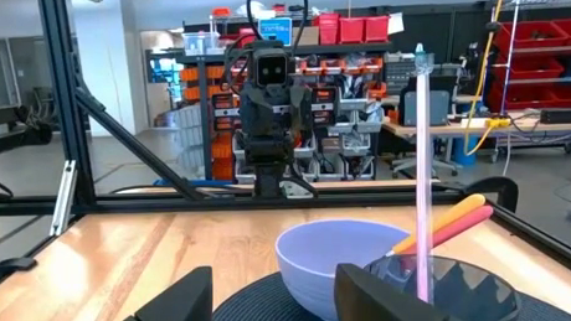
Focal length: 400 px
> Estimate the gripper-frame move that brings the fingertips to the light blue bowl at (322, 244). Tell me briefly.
Shift 9.0 cm right, 14.6 cm down and 32.9 cm forward.
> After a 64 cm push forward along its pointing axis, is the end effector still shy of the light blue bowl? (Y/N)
N
